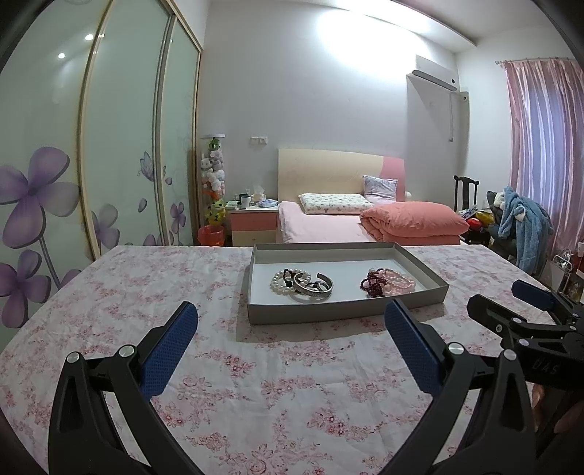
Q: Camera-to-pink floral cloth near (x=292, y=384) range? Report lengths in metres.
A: 0.20m
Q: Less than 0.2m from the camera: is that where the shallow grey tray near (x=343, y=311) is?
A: no
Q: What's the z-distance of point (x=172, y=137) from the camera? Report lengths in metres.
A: 1.53m
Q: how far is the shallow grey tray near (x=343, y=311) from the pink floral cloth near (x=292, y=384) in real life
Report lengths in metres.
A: 0.13m
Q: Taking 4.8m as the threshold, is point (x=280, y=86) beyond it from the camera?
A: no
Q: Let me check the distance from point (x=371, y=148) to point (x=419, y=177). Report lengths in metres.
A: 0.80m
